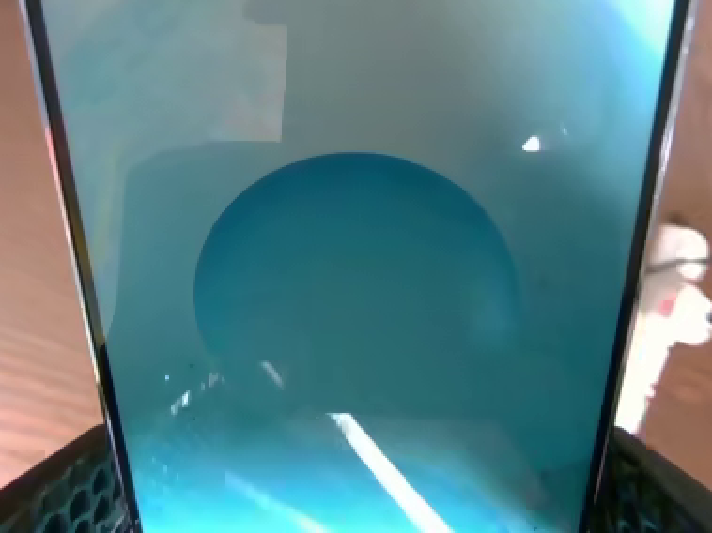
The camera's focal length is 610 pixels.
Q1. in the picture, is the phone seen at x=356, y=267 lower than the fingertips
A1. no

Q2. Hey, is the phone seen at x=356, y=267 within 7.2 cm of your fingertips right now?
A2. yes

